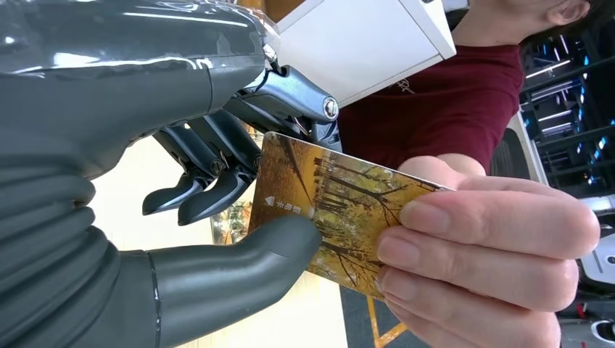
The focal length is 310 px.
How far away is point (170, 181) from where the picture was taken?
296mm

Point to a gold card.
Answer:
(331, 199)

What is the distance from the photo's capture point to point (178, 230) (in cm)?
28.9
